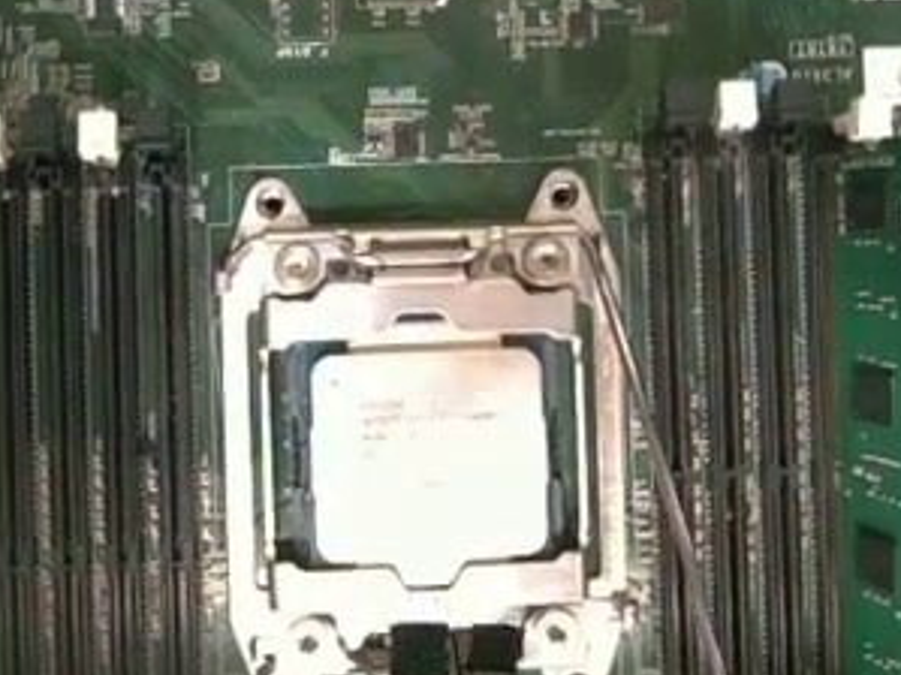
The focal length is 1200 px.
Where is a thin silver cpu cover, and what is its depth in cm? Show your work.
Location: (248, 468)
Endpoints: (224, 453), (625, 439)
Span in pixels = √((625 - 224)² + (453 - 439)²) = 401 px
True span ≈ 7.6 cm
Depth = focal length × true span / span in pixels = 1200 × 7.6 / 401 = 22.7 cm
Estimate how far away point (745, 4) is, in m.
0.232
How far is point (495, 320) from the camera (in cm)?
22.1
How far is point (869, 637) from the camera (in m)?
0.214
